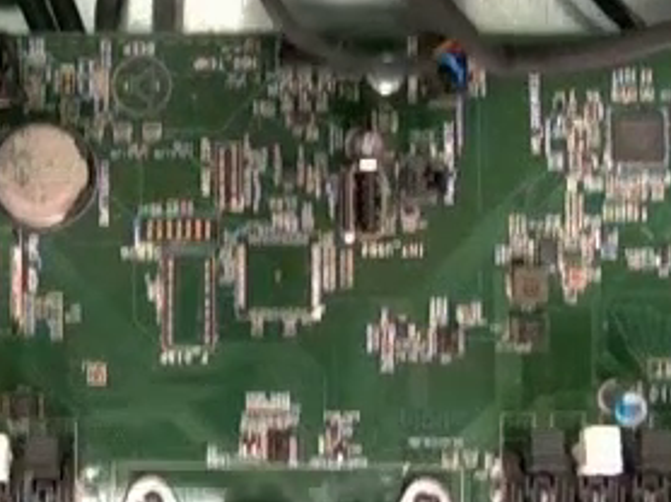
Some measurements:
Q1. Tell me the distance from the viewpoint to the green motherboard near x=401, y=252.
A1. Close to 201 mm.

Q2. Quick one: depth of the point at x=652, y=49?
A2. The depth is 197 mm.

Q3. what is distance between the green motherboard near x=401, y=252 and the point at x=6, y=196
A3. Best guess: 81 mm.

